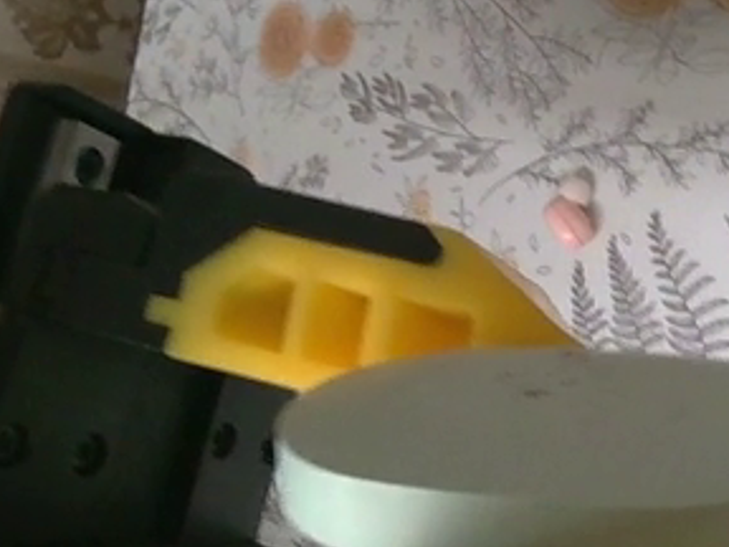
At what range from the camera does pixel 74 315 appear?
0.460 feet

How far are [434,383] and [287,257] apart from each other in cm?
3.3

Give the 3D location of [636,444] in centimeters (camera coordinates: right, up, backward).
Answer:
(2.5, -1.6, -8.8)

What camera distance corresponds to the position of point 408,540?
86 mm

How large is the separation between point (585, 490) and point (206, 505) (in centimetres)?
10.8

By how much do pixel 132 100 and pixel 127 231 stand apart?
1.666ft

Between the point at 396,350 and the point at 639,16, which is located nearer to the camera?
the point at 396,350

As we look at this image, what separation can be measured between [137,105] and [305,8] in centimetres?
15.9

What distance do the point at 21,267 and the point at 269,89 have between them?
1.281ft

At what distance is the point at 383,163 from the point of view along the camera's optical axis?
45.6 cm

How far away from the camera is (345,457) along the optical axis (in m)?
0.09

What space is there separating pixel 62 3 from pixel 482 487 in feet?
2.12

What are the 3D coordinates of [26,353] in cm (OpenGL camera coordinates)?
(-4.7, -1.1, -14.4)

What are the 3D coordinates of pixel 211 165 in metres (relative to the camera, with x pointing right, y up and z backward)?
(-0.025, 0.018, -0.171)

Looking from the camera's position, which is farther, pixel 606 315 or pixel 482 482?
pixel 606 315

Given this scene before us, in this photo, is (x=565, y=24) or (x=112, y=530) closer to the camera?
(x=112, y=530)

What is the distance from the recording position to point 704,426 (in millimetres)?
90

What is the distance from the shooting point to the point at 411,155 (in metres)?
0.44

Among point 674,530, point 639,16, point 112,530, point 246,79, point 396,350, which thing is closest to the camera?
point 674,530

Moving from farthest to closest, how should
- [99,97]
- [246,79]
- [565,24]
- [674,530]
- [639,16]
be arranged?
1. [99,97]
2. [246,79]
3. [565,24]
4. [639,16]
5. [674,530]

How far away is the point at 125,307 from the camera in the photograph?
0.452 ft

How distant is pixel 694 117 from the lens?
0.34 m

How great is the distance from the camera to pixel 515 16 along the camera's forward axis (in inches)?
15.84
